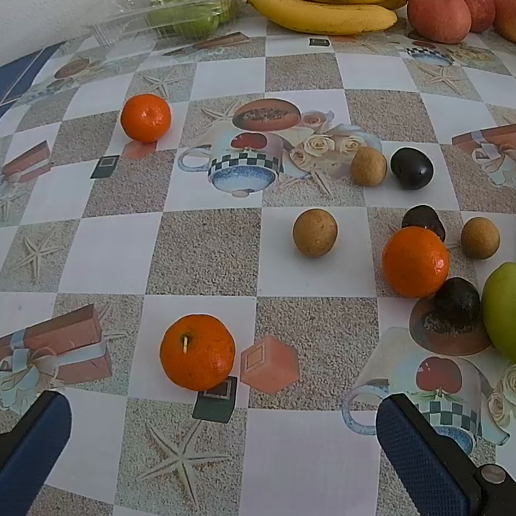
Q1. Would the brown fruit at pixel (x=315, y=228) make it through a 1.3 centimetres-wide passage? True or false?
A1. false

Q2. What's the camera's distance to the brown fruit at pixel (x=315, y=228) in centimetres? Number only.
A2. 19.2

Q3. Of the two, the dark fruit at pixel (x=412, y=165) and the orange at pixel (x=415, y=260), which is closest to the camera?
A3. orange

